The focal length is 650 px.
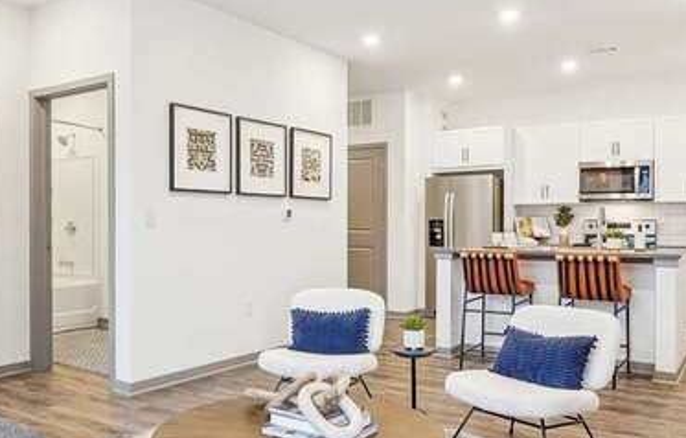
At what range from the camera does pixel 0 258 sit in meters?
4.65

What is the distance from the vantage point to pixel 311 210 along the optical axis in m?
6.01

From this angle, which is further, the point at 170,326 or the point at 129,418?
the point at 170,326

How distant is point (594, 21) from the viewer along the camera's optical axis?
17.3 ft

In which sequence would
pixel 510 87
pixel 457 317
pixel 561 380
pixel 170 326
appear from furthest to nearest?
1. pixel 510 87
2. pixel 457 317
3. pixel 170 326
4. pixel 561 380

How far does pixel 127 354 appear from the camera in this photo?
4.25m

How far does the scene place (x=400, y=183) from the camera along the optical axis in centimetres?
780

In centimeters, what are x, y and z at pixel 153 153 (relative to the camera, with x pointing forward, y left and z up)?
(444, 132, 45)

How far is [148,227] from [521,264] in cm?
299

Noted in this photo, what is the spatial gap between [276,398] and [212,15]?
3471 millimetres

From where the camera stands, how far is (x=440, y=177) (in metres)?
7.88

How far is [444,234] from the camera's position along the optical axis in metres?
7.71

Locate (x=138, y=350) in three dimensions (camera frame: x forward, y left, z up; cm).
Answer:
(429, 137, -88)

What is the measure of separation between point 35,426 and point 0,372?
1.30 metres

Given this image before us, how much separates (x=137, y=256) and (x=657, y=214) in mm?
5762

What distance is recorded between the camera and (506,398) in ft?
9.34

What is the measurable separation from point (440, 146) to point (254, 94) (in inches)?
135

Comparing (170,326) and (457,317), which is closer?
(170,326)

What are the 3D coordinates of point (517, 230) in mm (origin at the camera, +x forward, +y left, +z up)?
(6724, -1794, -123)

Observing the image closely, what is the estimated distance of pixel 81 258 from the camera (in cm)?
740

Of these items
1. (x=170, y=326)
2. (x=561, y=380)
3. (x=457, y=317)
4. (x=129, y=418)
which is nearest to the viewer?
(x=561, y=380)

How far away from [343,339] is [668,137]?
484 centimetres

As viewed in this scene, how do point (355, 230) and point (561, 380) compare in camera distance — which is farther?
point (355, 230)
